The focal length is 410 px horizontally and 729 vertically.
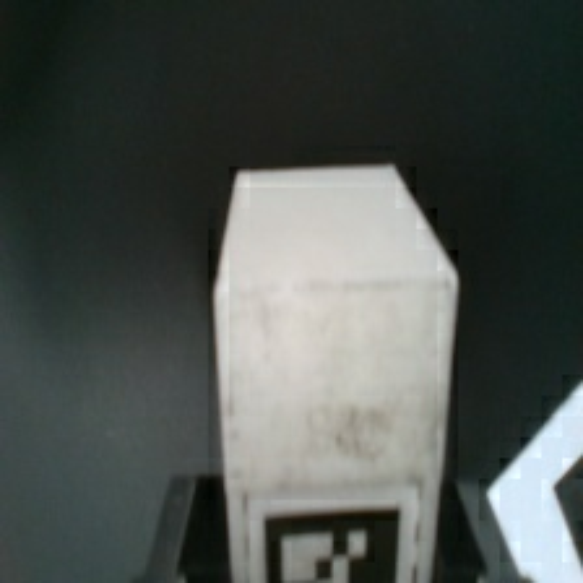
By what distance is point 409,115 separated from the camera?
0.302 ft

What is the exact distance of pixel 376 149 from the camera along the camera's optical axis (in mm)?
93

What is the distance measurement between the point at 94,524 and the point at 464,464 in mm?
98

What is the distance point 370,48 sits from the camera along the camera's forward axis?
0.292 ft

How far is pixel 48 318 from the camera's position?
9.7cm

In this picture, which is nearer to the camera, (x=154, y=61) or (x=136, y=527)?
(x=154, y=61)

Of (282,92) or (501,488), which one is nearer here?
(282,92)

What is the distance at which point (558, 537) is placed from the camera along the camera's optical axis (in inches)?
4.57

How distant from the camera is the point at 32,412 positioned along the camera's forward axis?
0.101 m

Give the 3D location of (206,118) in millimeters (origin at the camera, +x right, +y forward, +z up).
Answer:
(-19, 90, 21)

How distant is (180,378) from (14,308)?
39 millimetres

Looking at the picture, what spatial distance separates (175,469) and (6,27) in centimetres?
6.7

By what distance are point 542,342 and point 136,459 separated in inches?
4.11

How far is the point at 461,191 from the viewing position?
0.315ft

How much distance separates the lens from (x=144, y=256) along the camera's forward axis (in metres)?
0.095

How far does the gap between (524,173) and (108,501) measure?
0.112 metres

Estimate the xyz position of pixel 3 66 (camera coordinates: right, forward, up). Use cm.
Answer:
(-6.1, 8.6, 2.6)

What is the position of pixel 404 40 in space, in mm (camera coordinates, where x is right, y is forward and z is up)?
(24, 89, 30)

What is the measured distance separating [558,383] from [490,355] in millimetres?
19

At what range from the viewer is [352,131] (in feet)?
0.302
